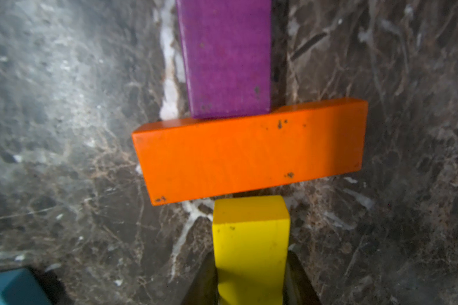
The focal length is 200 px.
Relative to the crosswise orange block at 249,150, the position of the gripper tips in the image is lower.
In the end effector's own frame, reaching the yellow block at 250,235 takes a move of 0.1 cm right, 2.6 cm up and 0.9 cm back.
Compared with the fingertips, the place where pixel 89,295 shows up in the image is lower.
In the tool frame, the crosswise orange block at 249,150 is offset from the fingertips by 0.0 cm right, 5.4 cm up and 0.5 cm forward.
